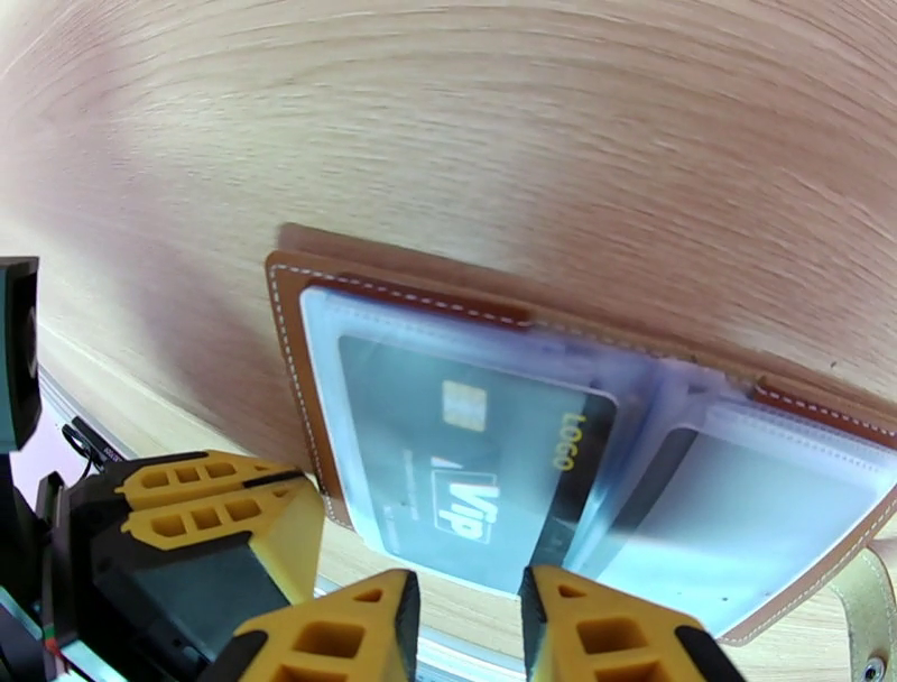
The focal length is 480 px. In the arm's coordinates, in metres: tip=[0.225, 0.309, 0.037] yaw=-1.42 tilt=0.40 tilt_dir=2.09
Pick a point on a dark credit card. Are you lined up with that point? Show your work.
Dark credit card: pixel (481, 458)
Spot straight below the gripper: (505, 514)
Error right in the picture ~ -0.006 m
Error up in the picture ~ 0.017 m
Picture right, in the arm's axes = (cos(yaw), sin(yaw)) = (cos(-1.42), sin(-1.42)) = (0.150, -0.989)
Picture up, in the arm's axes = (-sin(yaw), cos(yaw)) = (0.989, 0.150)
Move = error right * picture right + error up * picture up = -0.006 * (0.150, -0.989) + 0.017 * (0.989, 0.150) = (0.016, 0.008) m
Target = tip + move = (0.225, 0.309) + (0.016, 0.008) = (0.241, 0.317) m
Length of the move = sqrt(0.016**2 + 0.008**2) = 0.018 m
Lined up (within 0.02 m)? 0.018 < 0.02, so yes
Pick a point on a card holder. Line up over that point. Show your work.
Card holder: pixel (422, 283)
Spot straight below the gripper: (505, 514)
Error right in the picture ~ -0.022 m
Error up in the picture ~ 0.051 m
Picture right, in the arm's axes = (cos(yaw), sin(yaw)) = (cos(-1.42), sin(-1.42)) = (0.150, -0.989)
Picture up, in the arm's axes = (-sin(yaw), cos(yaw)) = (0.989, 0.150)
Move = error right * picture right + error up * picture up = -0.022 * (0.150, -0.989) + 0.051 * (0.989, 0.150) = (0.047, 0.029) m
Target = tip + move = (0.225, 0.309) + (0.047, 0.029) = (0.272, 0.338) m
Length of the move = sqrt(0.047**2 + 0.029**2) = 0.055 m
Lined up already (within 0.02 m)? 0.055 >= 0.02, so no
